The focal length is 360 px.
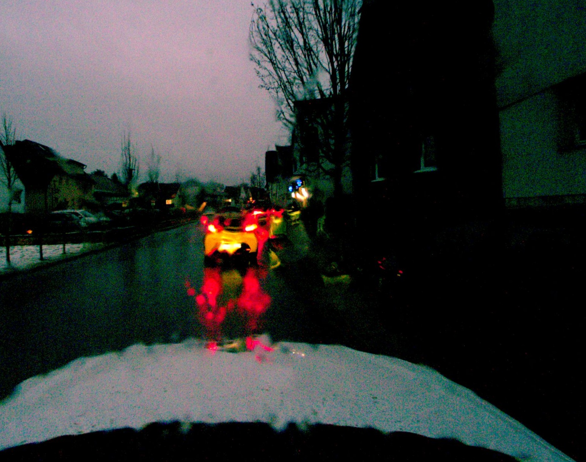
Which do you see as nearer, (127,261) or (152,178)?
(127,261)

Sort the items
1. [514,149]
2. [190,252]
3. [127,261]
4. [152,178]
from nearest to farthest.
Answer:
1. [514,149]
2. [127,261]
3. [190,252]
4. [152,178]

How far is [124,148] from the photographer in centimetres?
2146

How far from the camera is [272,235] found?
51.2ft

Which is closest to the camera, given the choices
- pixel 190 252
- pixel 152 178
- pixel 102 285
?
pixel 102 285

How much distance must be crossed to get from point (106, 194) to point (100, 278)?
6904cm

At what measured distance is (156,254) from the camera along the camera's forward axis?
1150 cm

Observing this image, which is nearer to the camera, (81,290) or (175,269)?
(81,290)

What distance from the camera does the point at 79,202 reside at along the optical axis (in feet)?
148

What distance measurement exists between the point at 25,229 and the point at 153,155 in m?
13.8

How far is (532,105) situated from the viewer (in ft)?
25.1

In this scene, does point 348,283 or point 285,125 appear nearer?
point 348,283

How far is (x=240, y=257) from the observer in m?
10.5

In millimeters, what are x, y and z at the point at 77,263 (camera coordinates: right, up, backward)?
(-6320, -975, -9501)

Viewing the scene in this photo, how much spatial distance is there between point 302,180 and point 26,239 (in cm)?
1962

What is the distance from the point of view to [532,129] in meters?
7.75

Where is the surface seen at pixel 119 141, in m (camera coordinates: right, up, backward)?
(-11.43, 5.79, -21.34)

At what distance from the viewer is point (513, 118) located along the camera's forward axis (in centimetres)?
818

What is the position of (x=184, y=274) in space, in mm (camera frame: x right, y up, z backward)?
(-2638, -1025, -8192)

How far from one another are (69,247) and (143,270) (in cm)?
706

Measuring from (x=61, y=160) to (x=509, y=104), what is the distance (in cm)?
5285

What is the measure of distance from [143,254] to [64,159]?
44.7m

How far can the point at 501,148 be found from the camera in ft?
28.4
